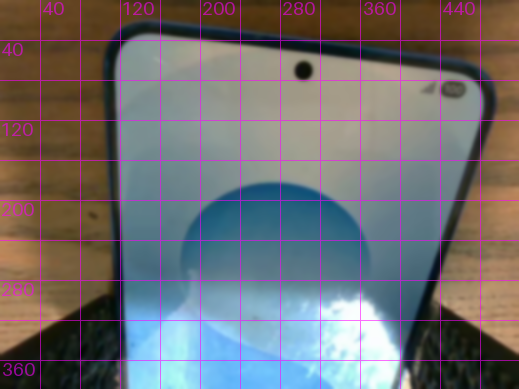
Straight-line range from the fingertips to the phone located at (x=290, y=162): 4.6 cm.
